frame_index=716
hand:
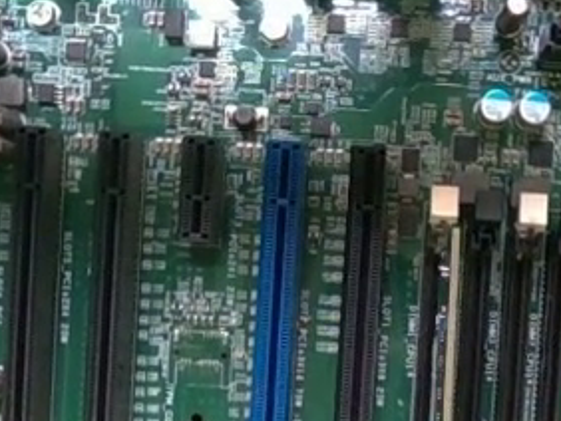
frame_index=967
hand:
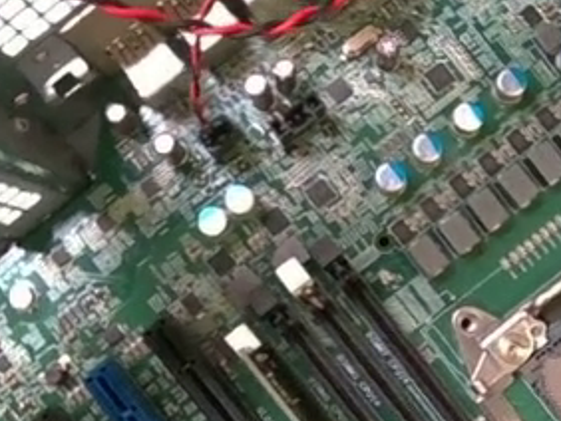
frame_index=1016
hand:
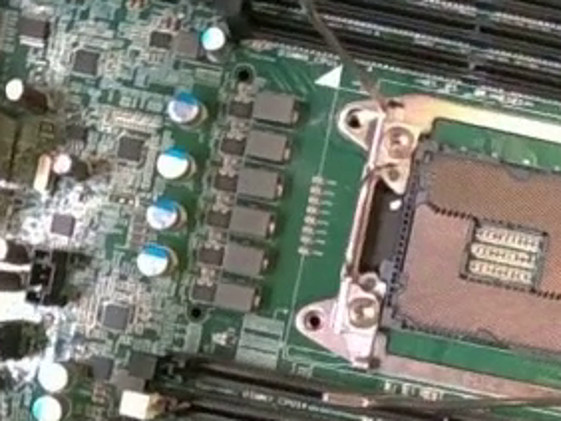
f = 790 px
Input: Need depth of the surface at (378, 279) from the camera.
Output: Approximately 211 mm.
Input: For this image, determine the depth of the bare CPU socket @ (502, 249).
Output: Approximately 211 mm.
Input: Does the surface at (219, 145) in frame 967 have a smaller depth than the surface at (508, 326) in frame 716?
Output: No.
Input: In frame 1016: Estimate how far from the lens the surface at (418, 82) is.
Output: Approximately 219 mm.
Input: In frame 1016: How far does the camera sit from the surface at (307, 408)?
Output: Approximately 212 mm.
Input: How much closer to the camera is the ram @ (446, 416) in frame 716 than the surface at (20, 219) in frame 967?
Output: 32 mm.
